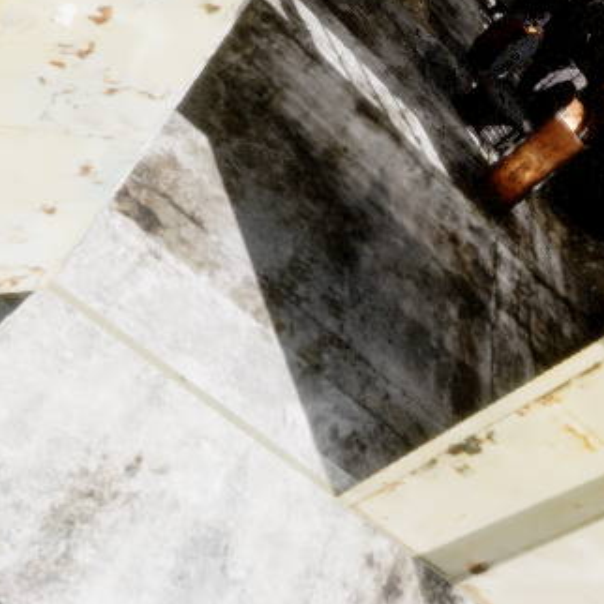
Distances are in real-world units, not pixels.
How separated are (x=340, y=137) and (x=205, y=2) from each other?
642cm

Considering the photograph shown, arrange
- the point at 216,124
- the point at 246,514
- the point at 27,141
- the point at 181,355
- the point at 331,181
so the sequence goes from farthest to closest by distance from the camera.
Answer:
the point at 331,181
the point at 216,124
the point at 181,355
the point at 246,514
the point at 27,141

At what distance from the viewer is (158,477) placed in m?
4.41

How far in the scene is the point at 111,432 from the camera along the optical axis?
14.4 feet

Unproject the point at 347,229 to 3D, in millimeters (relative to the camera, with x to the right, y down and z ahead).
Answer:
(629, -941, 7712)

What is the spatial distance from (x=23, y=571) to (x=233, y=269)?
302cm

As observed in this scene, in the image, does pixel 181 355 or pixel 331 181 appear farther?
pixel 331 181

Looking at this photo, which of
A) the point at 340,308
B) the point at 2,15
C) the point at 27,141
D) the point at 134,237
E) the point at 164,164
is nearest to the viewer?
the point at 2,15

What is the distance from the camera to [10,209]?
142 inches

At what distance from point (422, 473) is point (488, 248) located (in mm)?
6731

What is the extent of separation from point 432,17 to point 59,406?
59.3 ft

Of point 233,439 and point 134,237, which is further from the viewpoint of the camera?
point 134,237

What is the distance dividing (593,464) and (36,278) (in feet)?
13.4

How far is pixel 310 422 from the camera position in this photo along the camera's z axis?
212 inches

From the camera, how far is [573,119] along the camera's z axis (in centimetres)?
1540

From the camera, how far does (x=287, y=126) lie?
27.1 feet

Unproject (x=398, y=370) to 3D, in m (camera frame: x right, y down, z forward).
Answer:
(1.11, 0.76, 6.66)

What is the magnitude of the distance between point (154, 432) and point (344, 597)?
6.44 ft

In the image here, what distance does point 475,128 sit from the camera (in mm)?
14091

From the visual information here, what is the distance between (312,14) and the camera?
1147 cm

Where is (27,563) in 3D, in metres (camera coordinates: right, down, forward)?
(-1.60, 1.54, 3.82)

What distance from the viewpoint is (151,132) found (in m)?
3.54
